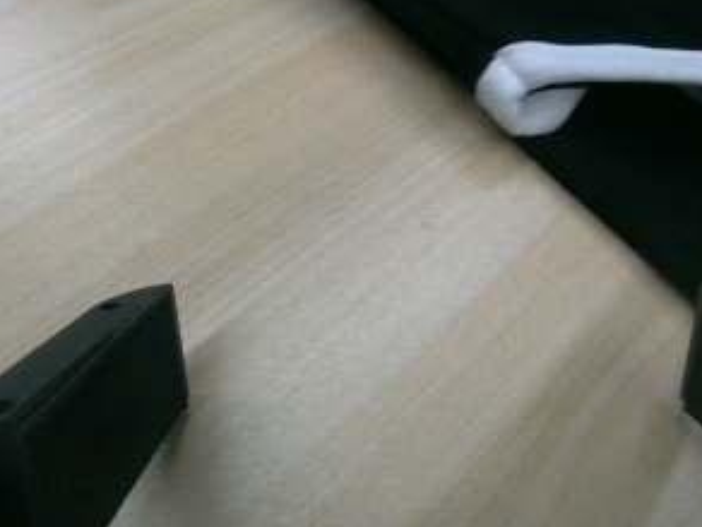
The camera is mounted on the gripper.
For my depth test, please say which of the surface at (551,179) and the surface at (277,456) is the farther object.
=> surface at (551,179)
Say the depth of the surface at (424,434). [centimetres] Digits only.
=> 10.0
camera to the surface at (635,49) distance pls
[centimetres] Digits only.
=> 10.4
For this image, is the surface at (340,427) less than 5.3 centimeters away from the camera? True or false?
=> False.
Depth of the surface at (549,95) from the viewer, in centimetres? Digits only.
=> 12.0
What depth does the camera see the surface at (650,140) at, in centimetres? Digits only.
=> 11.7
